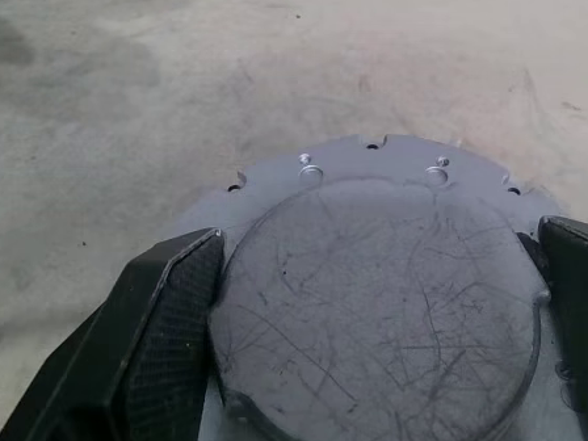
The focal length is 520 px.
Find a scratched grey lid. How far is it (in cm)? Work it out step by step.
Pixel: (376, 331)
Edge pixels: (213, 312), (536, 317)
Span in pixels = √((536 - 213)² + (317 - 312)²) = 323 px
Actual span ≈ 5.6 cm
Distance from the camera = focal length × actual span / span in pixels = 520 × 5.6 / 323 = 9.0 cm
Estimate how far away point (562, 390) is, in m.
0.084
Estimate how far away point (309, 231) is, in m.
0.101
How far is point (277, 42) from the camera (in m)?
0.188
